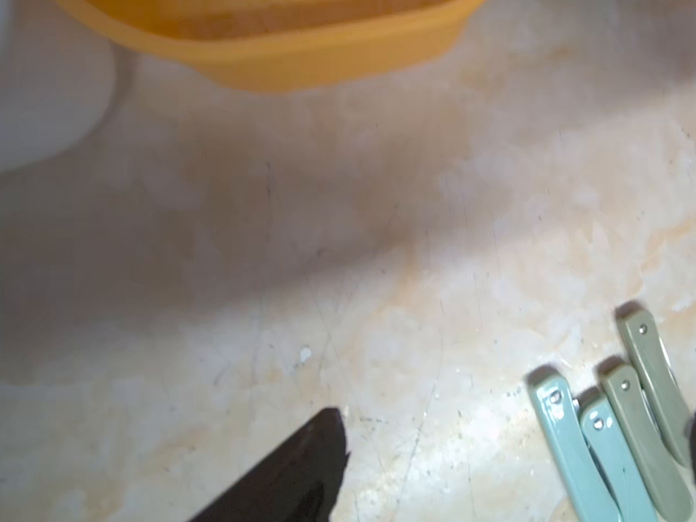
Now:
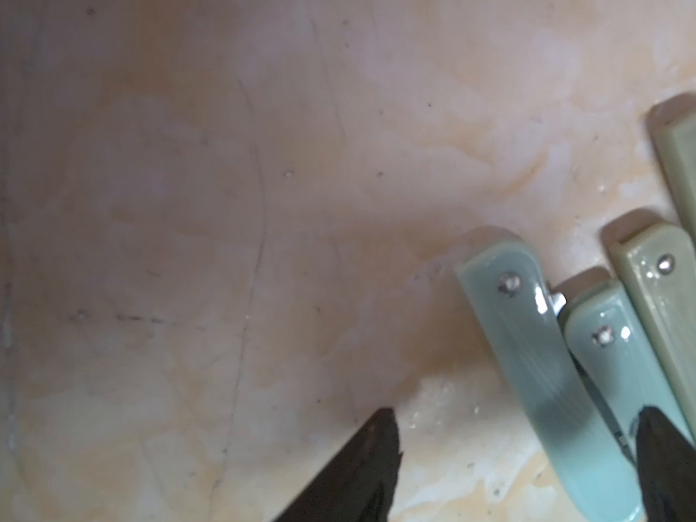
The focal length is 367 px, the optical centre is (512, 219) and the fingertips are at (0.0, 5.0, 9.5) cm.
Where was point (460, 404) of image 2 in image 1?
[523, 468]
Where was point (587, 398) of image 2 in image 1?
[591, 460]
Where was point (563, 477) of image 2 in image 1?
[579, 509]
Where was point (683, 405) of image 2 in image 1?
[638, 464]
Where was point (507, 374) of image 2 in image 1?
[551, 447]
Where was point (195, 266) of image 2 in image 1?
[403, 390]
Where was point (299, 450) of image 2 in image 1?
[438, 500]
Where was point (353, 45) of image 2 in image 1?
[490, 283]
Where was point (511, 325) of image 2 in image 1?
[554, 418]
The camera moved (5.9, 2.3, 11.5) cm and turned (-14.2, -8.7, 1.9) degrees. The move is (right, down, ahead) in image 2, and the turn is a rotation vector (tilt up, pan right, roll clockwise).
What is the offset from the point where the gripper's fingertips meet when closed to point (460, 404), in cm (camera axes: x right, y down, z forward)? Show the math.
In image 1: (523, 468)
Lens distortion: small
Corrected for the turn = (523, 468) rotated by (14.2, 8.7, -1.9) degrees = (581, 354)
Shift in x = 581 - 460 = 121 px
Pixels from centre = 581 - 512 = 69 px
Depth = (focal length × move right - pixels from centre × move ahead) / shift = (367 × 5.9 - 69 × 11.5) / 121 = (2165.3 - 793.5) / 121 = 1371.8 / 121 = 11.3 cm
Right of the camera ≈ -1.6 cm
Down from the camera ≈ 5.4 cm
From the fingertips = (right, down, depth) - fingertips = (-1.6, 5.4, 11.3) - (0.0, 5.0, 9.5) = (-1.6, 0.4, 1.8) cm
Between the fingers? no
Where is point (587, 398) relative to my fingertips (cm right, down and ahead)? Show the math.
In image 1: (591, 460)
Lens distortion: small
Corrected for the turn = (591, 460) rotated by (14.2, 8.7, -1.9) degrees = (645, 350)
Shift in x = 645 - 587 = 58 px
Pixels from centre = 645 - 512 = 133 px
Depth = (focal length × move right - pixels from centre × move ahead) / shift = (367 × 5.9 - 133 × 11.5) / 58 = (2165.3 - 1529.5) / 58 = 635.8 / 58 = 11.0 cm
Right of the camera ≈ 2.3 cm
Down from the camera ≈ 5.0 cm
From the fingertips = (right, down, depth) - fingertips = (2.3, 5.0, 11.0) - (0.0, 5.0, 9.5) = (2.3, 0.0, 1.5) cm
Between the fingers? maybe
